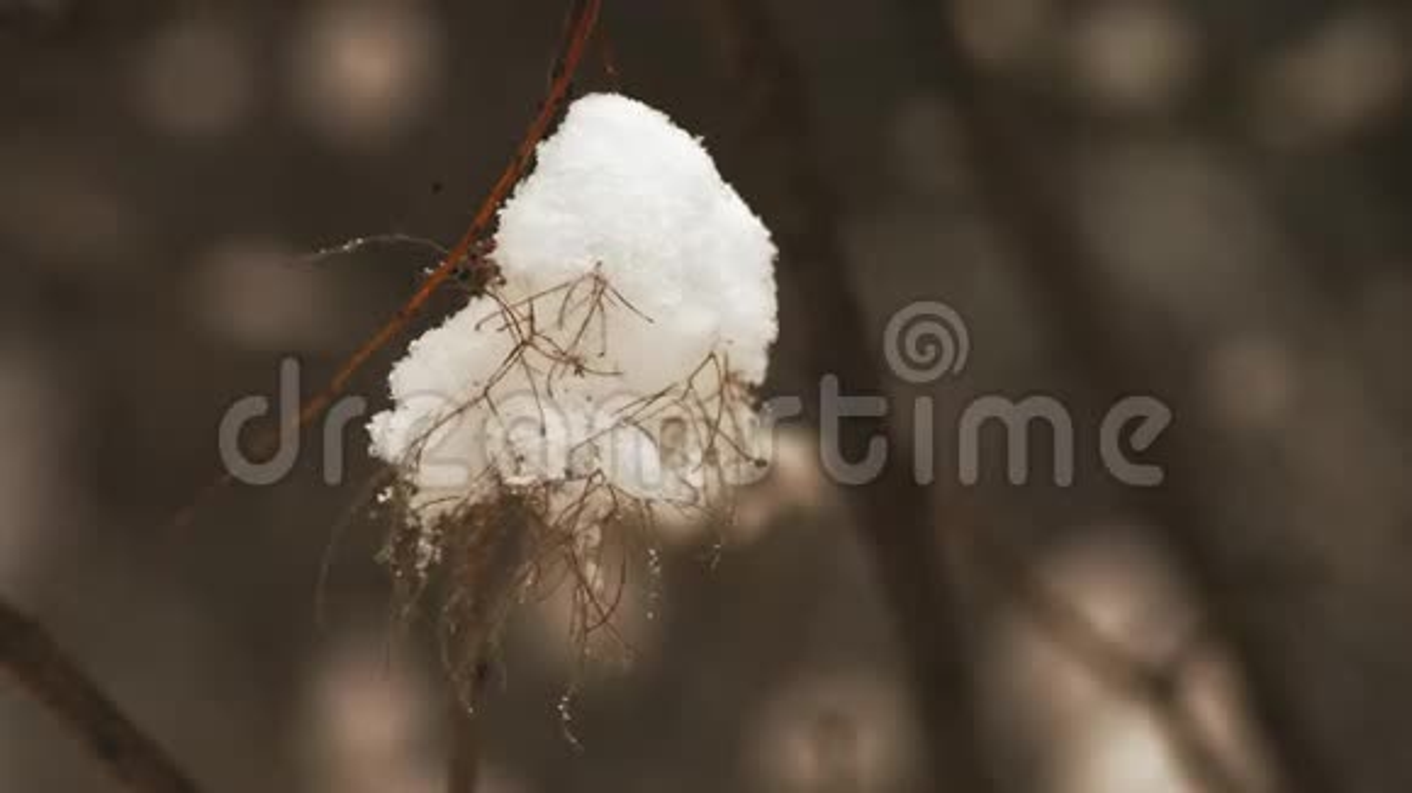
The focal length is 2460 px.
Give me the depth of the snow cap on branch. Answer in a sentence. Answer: The snow cap on branch appears at a camera distance of 12.7 inches.
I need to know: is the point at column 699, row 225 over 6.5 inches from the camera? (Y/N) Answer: Y
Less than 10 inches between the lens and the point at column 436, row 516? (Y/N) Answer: N
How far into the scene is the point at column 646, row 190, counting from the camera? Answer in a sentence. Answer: The range from the camera to the point at column 646, row 190 is 12.6 inches.
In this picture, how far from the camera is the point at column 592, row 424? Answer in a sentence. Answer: The depth of the point at column 592, row 424 is 12.7 inches.
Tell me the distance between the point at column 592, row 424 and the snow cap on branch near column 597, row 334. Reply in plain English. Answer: Straight-line distance, the point at column 592, row 424 to the snow cap on branch near column 597, row 334: 0.5 inches.
